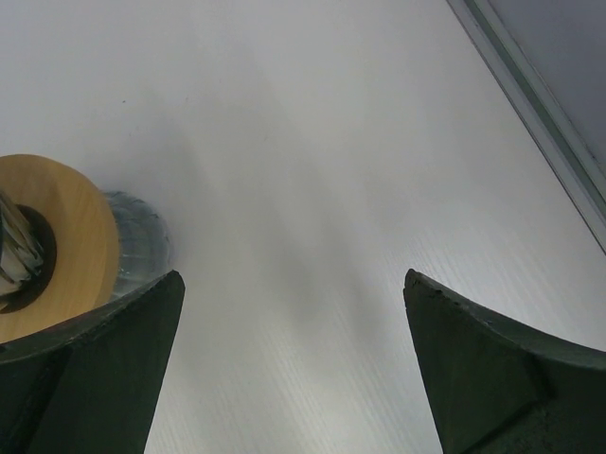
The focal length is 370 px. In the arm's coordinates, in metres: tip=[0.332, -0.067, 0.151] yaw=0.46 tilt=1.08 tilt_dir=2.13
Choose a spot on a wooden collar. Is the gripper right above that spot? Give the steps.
Wooden collar: at (60, 240)
Going straight down, the gripper lands at: (326, 291)
Error right in the picture ~ -0.135 m
Error up in the picture ~ 0.023 m
Picture right, in the arm's axes = (cos(yaw), sin(yaw)) = (cos(0.46), sin(0.46)) = (0.896, 0.444)
Picture up, in the arm's axes = (-sin(yaw), cos(yaw)) = (-0.444, 0.896)
Move = error right * picture right + error up * picture up = -0.135 * (0.896, 0.444) + 0.023 * (-0.444, 0.896) = (-0.131, -0.039) m
Goal = tip + move = (0.332, -0.067) + (-0.131, -0.039) = (0.201, -0.106) m
Distance to move = sqrt((-0.131)**2 + (-0.039)**2) = 0.137 m
Lined up (within 0.02 m)? 0.137 >= 0.02, so no
